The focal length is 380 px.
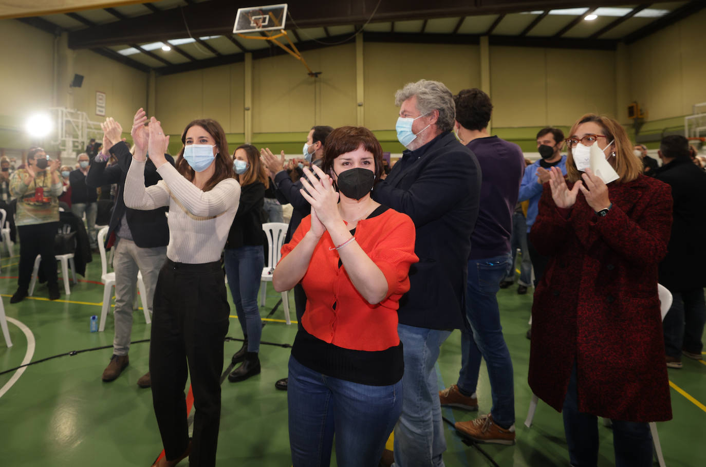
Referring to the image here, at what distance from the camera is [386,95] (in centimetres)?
1316

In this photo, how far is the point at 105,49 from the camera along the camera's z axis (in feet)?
42.6

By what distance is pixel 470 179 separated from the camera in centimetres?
148

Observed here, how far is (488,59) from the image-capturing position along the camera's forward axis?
12.5 metres

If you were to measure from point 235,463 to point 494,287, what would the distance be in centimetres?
170

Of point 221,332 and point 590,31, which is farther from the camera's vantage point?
point 590,31

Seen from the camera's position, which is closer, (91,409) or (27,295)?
(91,409)

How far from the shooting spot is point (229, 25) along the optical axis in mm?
9625

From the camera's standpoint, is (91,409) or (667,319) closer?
(91,409)

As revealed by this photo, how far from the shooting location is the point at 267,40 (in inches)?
535

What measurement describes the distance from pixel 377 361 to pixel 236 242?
184 centimetres

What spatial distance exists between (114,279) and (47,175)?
1853 millimetres

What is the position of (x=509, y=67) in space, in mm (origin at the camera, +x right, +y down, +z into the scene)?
(5283, -5604, 12688)

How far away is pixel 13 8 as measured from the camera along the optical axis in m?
1.71

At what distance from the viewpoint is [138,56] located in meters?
14.0

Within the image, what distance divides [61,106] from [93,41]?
87.1 inches

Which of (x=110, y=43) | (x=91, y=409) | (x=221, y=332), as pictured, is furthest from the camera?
(x=110, y=43)

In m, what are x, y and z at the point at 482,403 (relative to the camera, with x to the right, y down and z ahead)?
(0.89, 1.17, 2.59)

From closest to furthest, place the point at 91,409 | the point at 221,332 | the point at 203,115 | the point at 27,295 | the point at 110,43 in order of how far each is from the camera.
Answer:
the point at 221,332
the point at 91,409
the point at 27,295
the point at 110,43
the point at 203,115

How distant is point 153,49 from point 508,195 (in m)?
15.2

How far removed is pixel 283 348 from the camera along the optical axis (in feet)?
11.4

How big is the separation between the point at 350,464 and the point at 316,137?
176 centimetres

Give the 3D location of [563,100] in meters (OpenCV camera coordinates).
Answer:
(7.07, -4.45, 12.62)
